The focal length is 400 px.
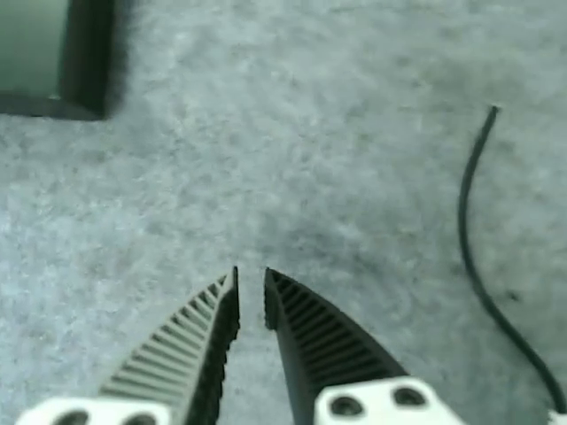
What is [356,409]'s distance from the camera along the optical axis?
0.071 metres

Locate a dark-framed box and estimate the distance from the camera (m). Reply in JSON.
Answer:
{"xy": [83, 53], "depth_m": 0.139}

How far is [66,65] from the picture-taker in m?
0.134

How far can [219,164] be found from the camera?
0.152 meters

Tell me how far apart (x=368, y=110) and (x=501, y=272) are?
7.8 centimetres

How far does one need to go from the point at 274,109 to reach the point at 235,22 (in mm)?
37

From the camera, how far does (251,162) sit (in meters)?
0.152

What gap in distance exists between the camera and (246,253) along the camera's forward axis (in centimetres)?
15.1

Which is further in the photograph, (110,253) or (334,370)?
(110,253)

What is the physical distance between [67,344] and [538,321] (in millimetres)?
175

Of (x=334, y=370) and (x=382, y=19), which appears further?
(x=382, y=19)

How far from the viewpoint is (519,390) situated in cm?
14.9

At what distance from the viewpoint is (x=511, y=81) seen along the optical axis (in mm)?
154

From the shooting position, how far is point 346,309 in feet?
0.492

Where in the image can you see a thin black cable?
[463, 237]

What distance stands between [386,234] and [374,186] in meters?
0.019

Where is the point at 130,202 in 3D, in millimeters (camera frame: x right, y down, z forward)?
(-54, -2, 153)

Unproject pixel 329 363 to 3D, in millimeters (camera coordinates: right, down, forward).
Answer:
(12, 33, 86)
